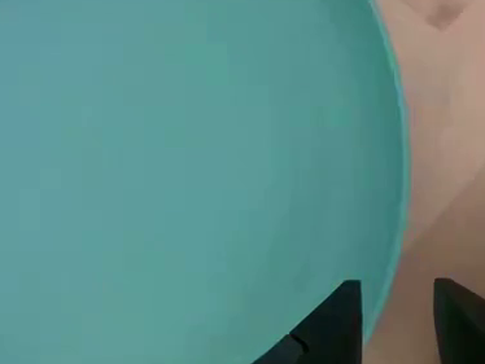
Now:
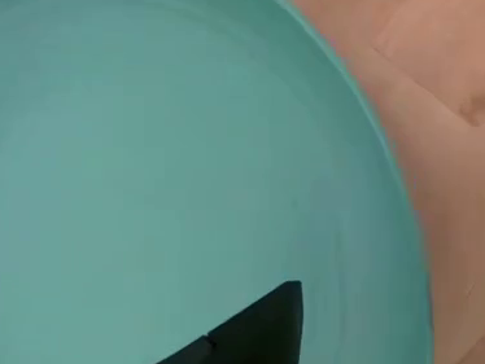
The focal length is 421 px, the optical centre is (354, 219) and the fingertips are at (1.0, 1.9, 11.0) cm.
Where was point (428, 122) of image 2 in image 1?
[402, 25]
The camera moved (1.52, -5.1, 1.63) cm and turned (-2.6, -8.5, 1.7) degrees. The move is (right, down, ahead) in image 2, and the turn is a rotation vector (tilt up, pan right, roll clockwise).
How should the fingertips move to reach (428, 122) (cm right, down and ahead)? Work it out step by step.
Match in image 1: (402, 25)
Lens distortion: small
Without the rotation = (402, 25) rotated by (2.6, 8.5, -1.7) degrees = (462, -7)
Disparity in y = -7 - 122 = -129 px
Pixels from centre = -7 - 219 = -226 px
Depth = (focal length * move down - pixels from centre * move ahead) / disparity = (421 * (-5.1) - (-226) * 1.63) / (-129) = (-2147.1 - (-368.38)) / (-129) = -1778.72 / (-129) = 13.8 cm
Right of the camera = (x - centre x) * depth / focal length = (428 - 354) * 13.8 / 421 = 2.4 cm
Down from the camera = (y - centre y) * depth / focal length = (122 - 219) * 13.8 / 421 = -3.2 cm
From the fingertips = (right, down, depth) - fingertips = (2.4, -3.2, 13.8) - (1.0, 1.9, 11.0) = (1.4, -5.1, 2.8) cm
Between the fingers? no
